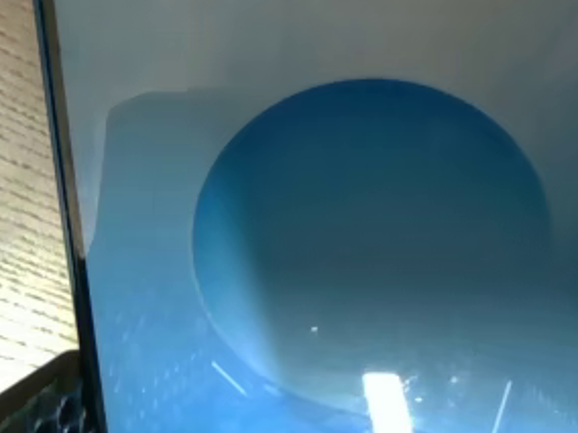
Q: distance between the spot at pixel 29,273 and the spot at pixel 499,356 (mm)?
About 190 mm apart.
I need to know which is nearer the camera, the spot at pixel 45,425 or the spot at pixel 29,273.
The spot at pixel 45,425 is in front.
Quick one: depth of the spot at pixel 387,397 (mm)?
The depth is 86 mm.
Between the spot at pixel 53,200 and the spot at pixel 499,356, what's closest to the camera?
I'd say the spot at pixel 499,356.
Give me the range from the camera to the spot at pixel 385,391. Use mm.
That's 85 mm.
